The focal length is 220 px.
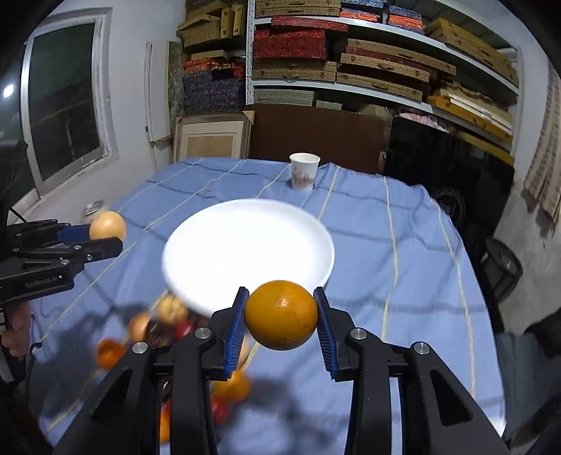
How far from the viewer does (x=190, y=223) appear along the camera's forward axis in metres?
0.35

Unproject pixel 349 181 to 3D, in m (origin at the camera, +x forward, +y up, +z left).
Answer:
(0.585, 0.165, -0.194)

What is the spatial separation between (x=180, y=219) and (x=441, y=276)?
0.52m

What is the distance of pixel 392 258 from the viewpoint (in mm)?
327

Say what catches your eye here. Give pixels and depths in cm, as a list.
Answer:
- plate (245, 245): 35.4 cm

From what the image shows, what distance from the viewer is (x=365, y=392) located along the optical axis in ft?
0.15

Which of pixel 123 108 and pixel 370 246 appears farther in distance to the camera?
pixel 123 108

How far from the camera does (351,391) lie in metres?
0.18

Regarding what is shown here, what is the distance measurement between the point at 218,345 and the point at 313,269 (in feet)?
0.82

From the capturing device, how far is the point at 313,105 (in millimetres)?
1168

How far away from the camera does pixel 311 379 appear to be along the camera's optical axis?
197 mm

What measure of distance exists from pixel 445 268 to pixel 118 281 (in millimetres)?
571

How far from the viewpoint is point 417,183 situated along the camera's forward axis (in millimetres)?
1076

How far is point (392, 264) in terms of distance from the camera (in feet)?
1.03

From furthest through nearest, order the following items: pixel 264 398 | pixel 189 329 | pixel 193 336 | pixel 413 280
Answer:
pixel 413 280, pixel 189 329, pixel 264 398, pixel 193 336

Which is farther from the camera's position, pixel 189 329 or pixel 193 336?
pixel 189 329

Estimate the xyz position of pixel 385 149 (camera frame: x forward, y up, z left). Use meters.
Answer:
(1.119, 0.536, -0.627)

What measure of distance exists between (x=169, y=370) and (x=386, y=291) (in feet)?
0.94
